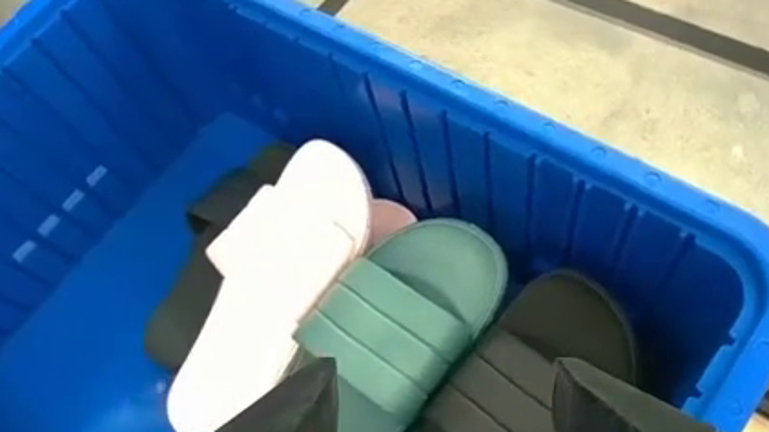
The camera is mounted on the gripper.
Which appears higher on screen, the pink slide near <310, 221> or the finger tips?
the pink slide near <310, 221>
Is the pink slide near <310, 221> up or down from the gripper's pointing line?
down
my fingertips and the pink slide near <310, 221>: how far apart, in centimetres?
33.5cm
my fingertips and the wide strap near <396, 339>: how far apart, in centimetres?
26.4cm
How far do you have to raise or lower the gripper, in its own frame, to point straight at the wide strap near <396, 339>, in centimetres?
11.0cm down
